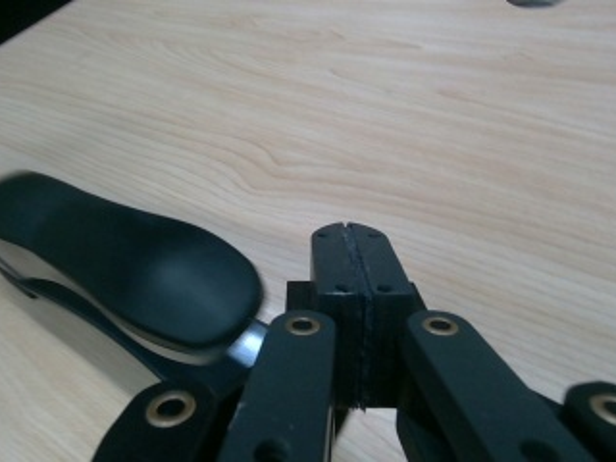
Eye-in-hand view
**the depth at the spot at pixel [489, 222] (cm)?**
22

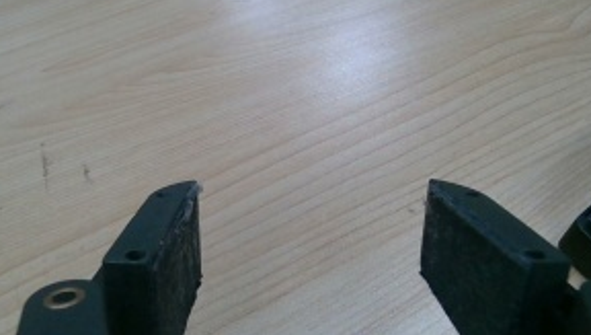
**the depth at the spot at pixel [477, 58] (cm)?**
27

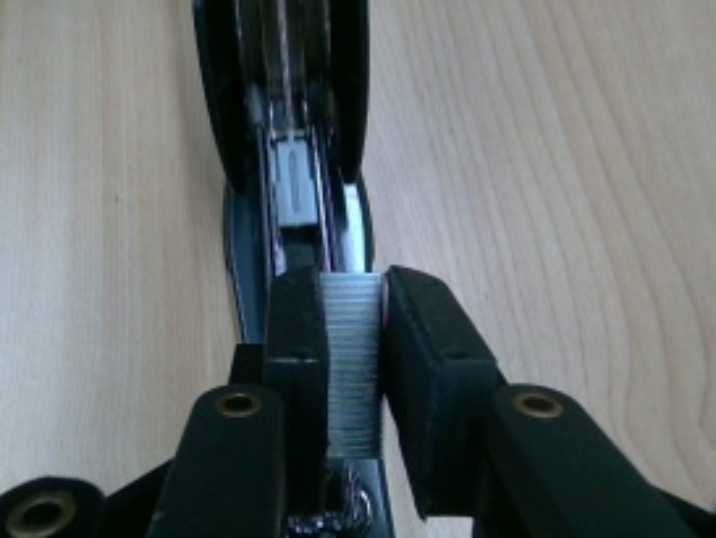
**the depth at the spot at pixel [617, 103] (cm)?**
24

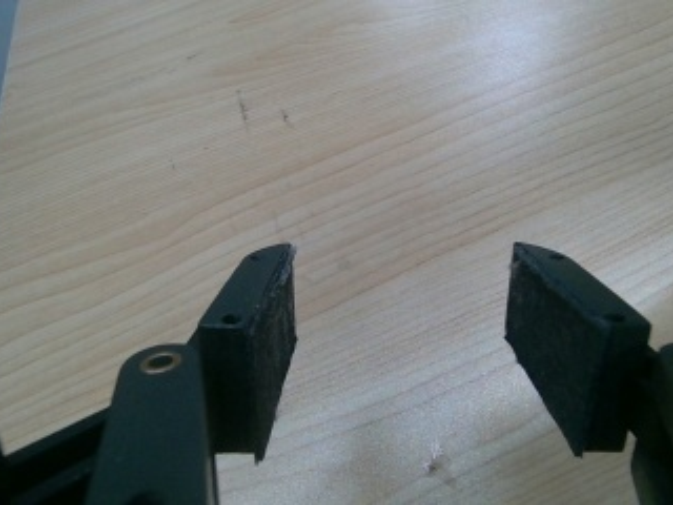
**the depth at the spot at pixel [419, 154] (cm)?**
21

